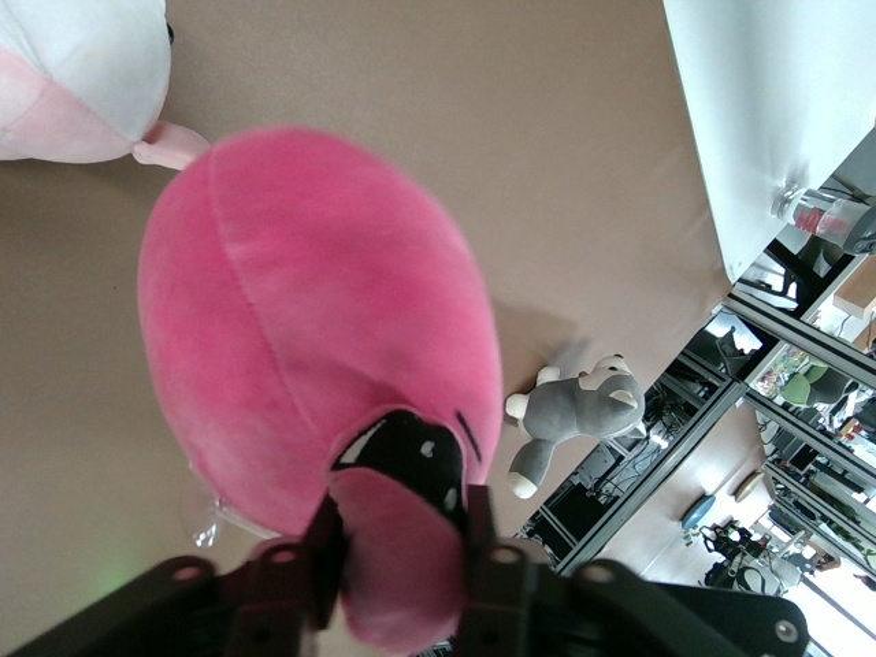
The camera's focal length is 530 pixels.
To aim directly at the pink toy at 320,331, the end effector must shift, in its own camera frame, up.
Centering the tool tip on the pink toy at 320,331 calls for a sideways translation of 27 mm left.
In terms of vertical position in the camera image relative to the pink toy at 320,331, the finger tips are further down.
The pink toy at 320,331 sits 162 mm from the camera.
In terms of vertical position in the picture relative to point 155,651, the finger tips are further up.
